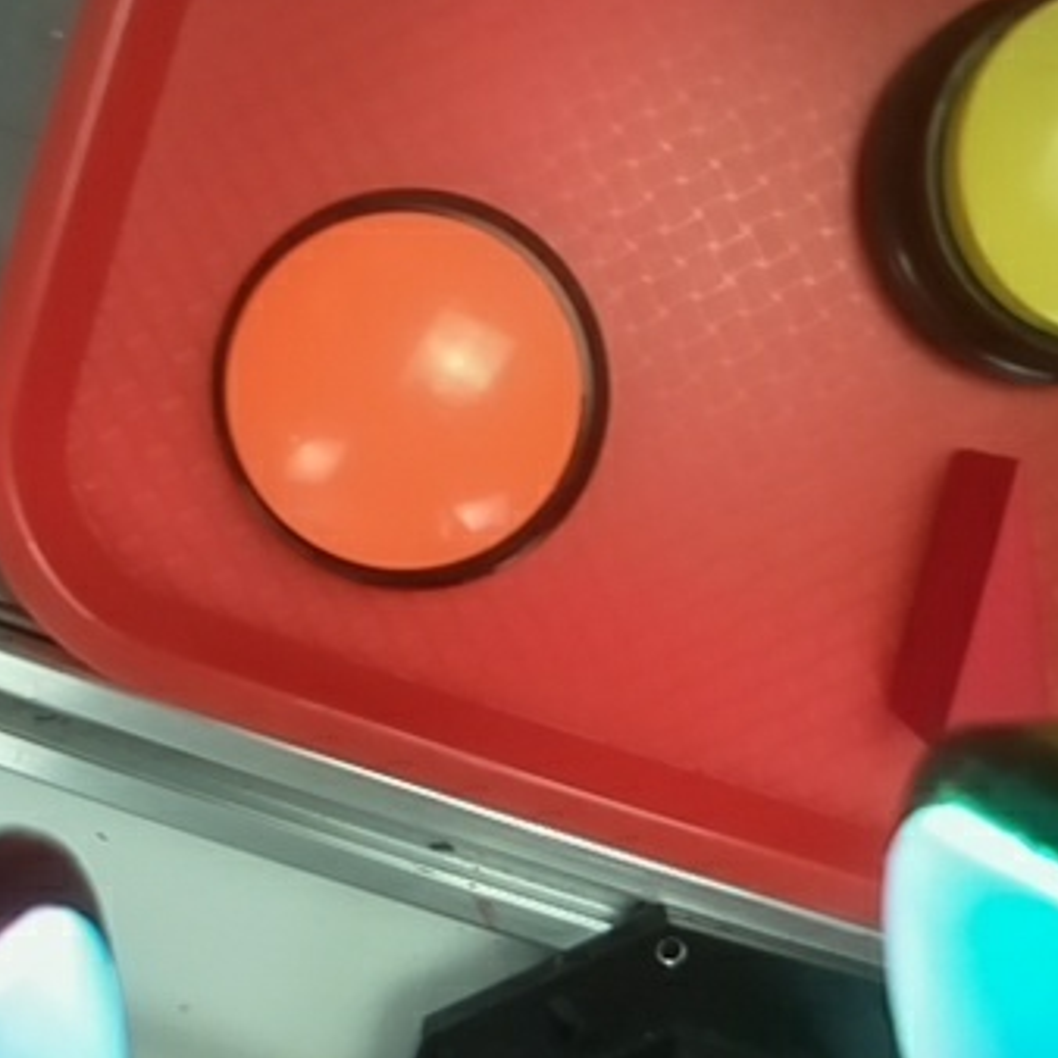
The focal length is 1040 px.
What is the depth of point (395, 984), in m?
0.250
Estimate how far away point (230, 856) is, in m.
0.246
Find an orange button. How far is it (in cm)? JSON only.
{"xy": [414, 370], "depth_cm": 19.8}
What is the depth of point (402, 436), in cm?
20.0
